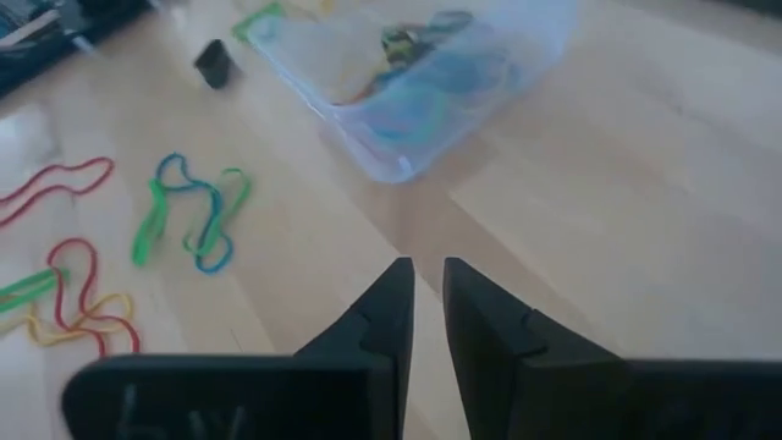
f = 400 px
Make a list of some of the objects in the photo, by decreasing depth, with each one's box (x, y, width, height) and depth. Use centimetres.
small black plastic object: [194, 39, 37, 50]; 39.0 cm
green rubber band: [131, 178, 38, 88]; 31.3 cm
green rubber band: [0, 268, 70, 45]; 31.3 cm
blue rubber band: [155, 153, 78, 122]; 30.8 cm
green rubber band: [182, 167, 70, 90]; 29.4 cm
yellow rubber band: [0, 293, 134, 54]; 28.5 cm
red rubber band: [46, 237, 95, 121]; 26.1 cm
clear plastic container: [248, 0, 328, 182]; 20.8 cm

